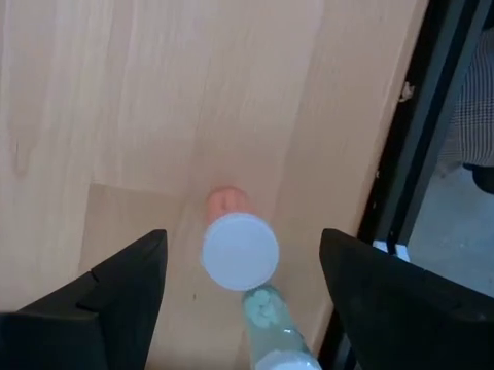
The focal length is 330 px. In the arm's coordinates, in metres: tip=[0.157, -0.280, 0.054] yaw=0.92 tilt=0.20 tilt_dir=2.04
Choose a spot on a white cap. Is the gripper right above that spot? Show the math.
White cap: pixel (241, 246)
Going straight down, the gripper lands at: (241, 246)
Offset right in the picture ~ 0.000 m
Offset up in the picture ~ 0.000 m
Picture right, in the arm's axes = (cos(yaw), sin(yaw)) = (cos(0.92), sin(0.92)) = (0.606, 0.796)
Picture up, in the arm's axes = (-sin(yaw), cos(yaw)) = (-0.796, 0.606)
Move = offset right * picture right + offset up * picture up = 0.000 * (0.606, 0.796) + 0.000 * (-0.796, 0.606) = (0.000, 0.000) m
New position = tip + move = (0.157, -0.280) + (0.000, 0.000) = (0.157, -0.280) m
Distance to move = sqrt(0.000**2 + 0.000**2) = 0.000 m
Lined up (within 0.02 m)? 0.000 < 0.02, so yes
